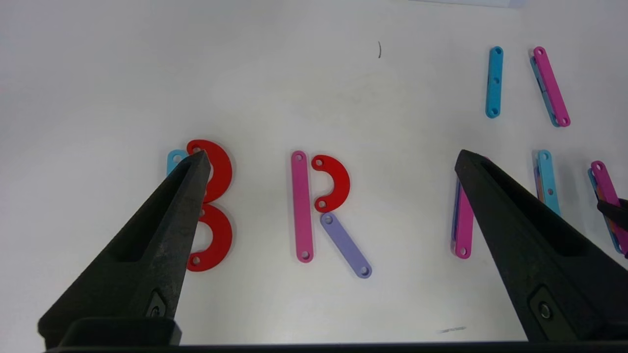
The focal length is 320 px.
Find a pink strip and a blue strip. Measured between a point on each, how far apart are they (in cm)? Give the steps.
Pink strip: at (300, 158), depth ≈ 38.0 cm
Blue strip: at (496, 57), depth ≈ 47.5 cm
Gap across the image ≈ 33.4 cm
Depth gap = 47.5 − 38.0 = 9.5 cm
Distance = √(gap across the image² + depth gap²) = √(33.4² + 9.5²) = 34.7 cm
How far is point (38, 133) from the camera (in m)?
0.336
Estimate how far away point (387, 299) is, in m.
0.363
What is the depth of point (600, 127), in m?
0.484
